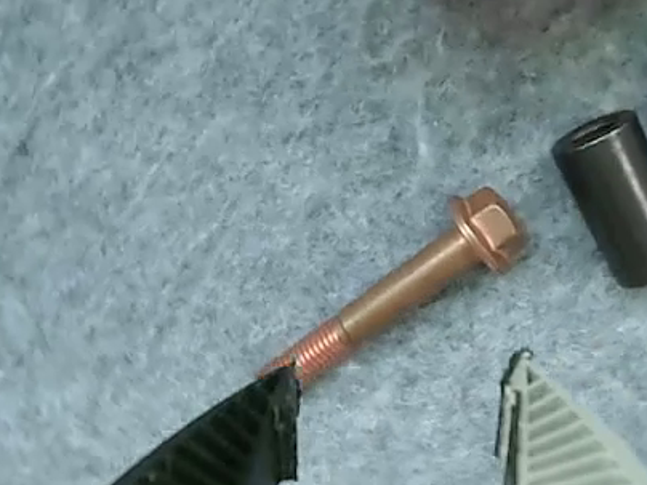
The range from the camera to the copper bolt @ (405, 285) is 163 millimetres.
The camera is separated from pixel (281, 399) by 120 millimetres.
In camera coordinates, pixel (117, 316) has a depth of 181 millimetres.
